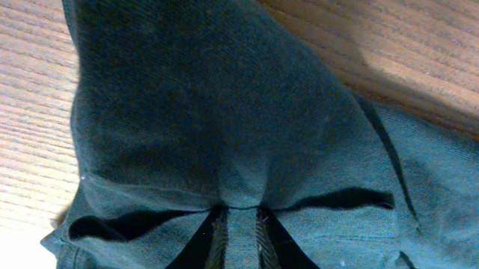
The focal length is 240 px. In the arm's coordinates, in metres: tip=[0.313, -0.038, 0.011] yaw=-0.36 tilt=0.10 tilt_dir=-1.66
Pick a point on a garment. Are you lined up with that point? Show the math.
Garment: at (248, 167)
Spot straight below the gripper: (238, 208)
Offset right in the image ≈ 0.004 m
Offset up in the image ≈ 0.021 m
Image right, in the arm's axes = (cos(yaw), sin(yaw)) = (cos(-0.36), sin(-0.36)) = (0.936, -0.352)
Image up, in the arm's axes = (-sin(yaw), cos(yaw)) = (0.352, 0.936)
Move = offset right × image right + offset up × image up = 0.004 × (0.936, -0.352) + 0.021 × (0.352, 0.936) = (0.011, 0.018) m
New position = tip + move = (0.313, -0.038) + (0.011, 0.018) = (0.324, -0.020) m
Distance to move = √(0.011² + 0.018²) = 0.021 m
Lined up (within 0.02 m)? 0.021 ≥ 0.02, so no
